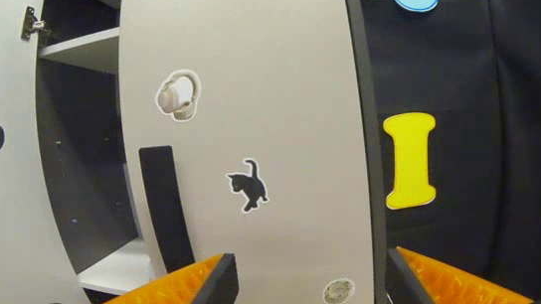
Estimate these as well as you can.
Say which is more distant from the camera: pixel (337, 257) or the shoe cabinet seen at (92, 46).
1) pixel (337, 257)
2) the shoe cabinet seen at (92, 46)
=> 2)
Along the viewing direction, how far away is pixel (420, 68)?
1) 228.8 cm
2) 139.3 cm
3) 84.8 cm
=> 3)
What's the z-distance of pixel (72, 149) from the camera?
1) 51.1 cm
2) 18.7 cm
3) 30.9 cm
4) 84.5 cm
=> 1)
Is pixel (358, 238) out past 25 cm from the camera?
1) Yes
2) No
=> 1)
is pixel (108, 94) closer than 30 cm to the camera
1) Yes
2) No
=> 2)
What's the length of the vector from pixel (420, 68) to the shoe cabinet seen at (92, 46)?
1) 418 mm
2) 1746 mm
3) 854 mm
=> 3)
